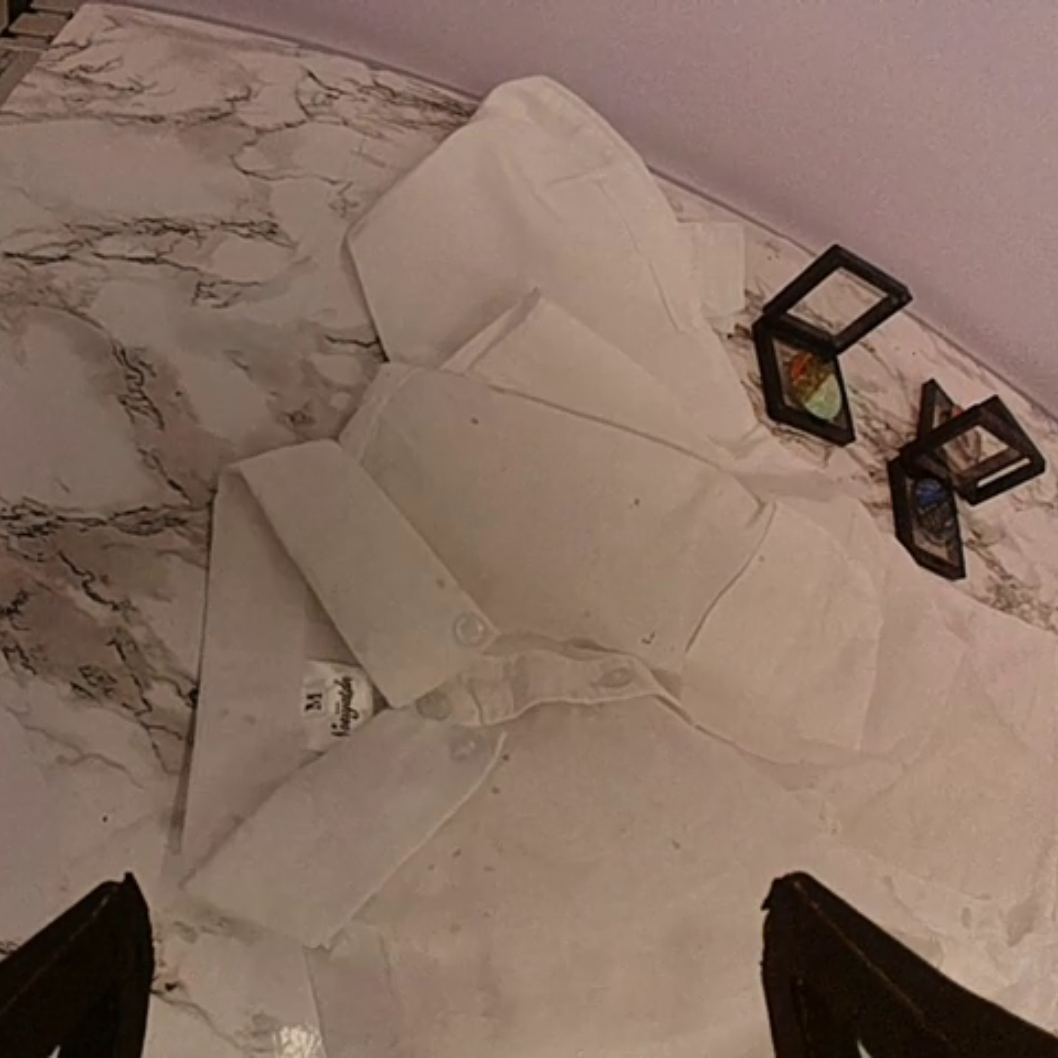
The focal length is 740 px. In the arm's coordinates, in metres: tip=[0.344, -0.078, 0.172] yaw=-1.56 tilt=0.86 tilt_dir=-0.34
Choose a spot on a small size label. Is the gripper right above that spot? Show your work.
Small size label: at (338, 695)
Where the gripper would land: (283, 861)
Gap right in the picture ~ 0.020 m
Gap up in the picture ~ 0.060 m
Picture right, in the arm's axes = (cos(yaw), sin(yaw)) = (cos(-1.56), sin(-1.56)) = (0.011, -1.000)
Picture up, in the arm's axes = (-sin(yaw), cos(yaw)) = (1.000, 0.011)
Move = gap right * picture right + gap up * picture up = 0.020 * (0.011, -1.000) + 0.060 * (1.000, 0.011) = (0.060, -0.019) m
Target = tip + move = (0.344, -0.078) + (0.060, -0.019) = (0.404, -0.097) m
Distance to move = sqrt(0.060**2 + (-0.019)**2) = 0.063 m
Lined up (within 0.02 m)? 0.063 >= 0.02, so no
